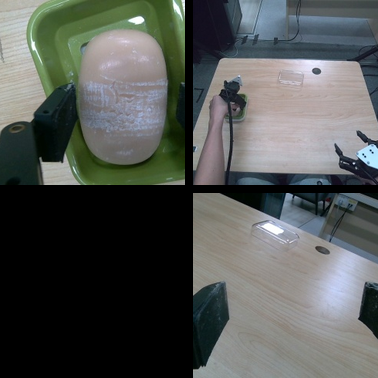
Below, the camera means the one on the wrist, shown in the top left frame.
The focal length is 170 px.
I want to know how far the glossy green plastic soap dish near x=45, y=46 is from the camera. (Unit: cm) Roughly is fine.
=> about 11 centimeters
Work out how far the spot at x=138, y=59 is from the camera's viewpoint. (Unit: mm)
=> about 82 millimeters
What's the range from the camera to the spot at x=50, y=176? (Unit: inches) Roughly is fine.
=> about 7 inches
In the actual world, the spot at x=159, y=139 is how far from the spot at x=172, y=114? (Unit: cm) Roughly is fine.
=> about 3 centimeters
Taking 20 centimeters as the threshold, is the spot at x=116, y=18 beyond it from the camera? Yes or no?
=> no
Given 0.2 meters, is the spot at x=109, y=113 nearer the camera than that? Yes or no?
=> yes
